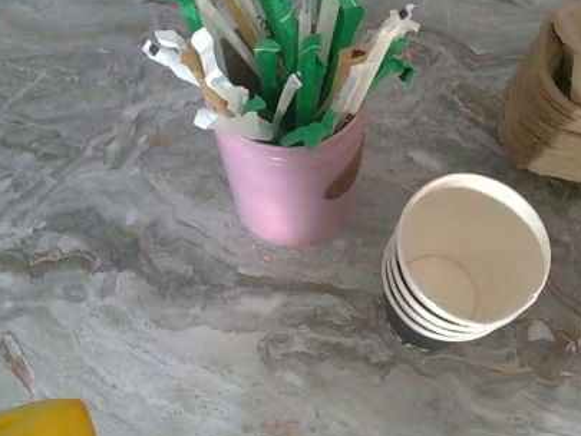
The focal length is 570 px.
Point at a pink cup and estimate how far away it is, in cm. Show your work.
Position in the image: (293, 192)
Edges: (232, 192), (356, 175)
Span in pixels = √((356 − 232)² + (192 − 175)²) = 125 px
Actual span ≈ 9.3 cm
Distance from the camera = focal length × actual span / span in pixels = 570 × 9.3 / 125 = 42.4 cm
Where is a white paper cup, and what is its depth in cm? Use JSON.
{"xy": [472, 244], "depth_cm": 38.8}
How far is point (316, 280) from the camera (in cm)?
46.3
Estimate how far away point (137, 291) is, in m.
0.449
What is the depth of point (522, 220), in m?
0.331
